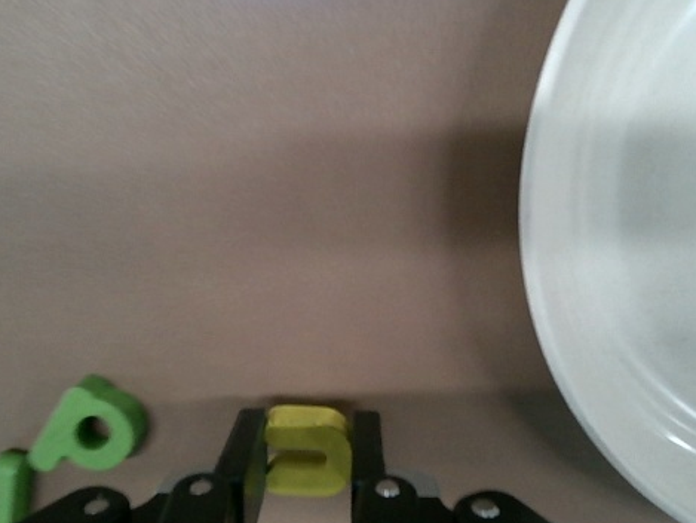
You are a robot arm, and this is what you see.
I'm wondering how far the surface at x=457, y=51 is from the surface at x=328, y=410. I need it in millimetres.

100 millimetres

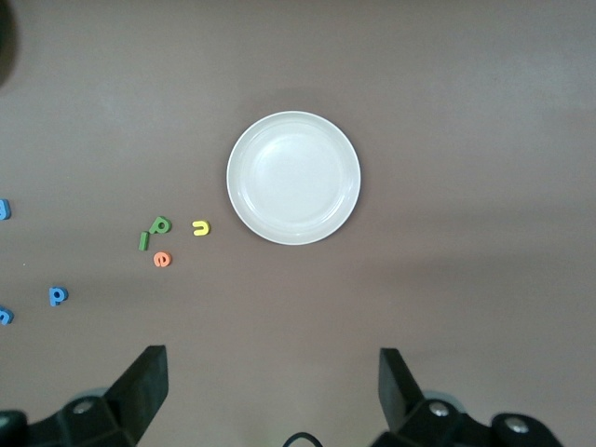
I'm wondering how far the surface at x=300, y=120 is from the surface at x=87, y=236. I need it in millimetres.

395 millimetres

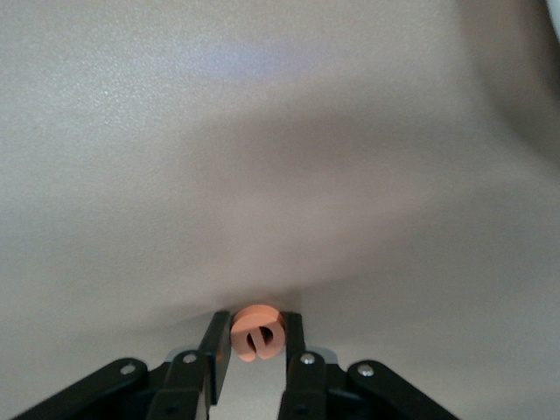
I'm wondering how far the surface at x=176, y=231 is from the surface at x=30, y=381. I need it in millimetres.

115 millimetres

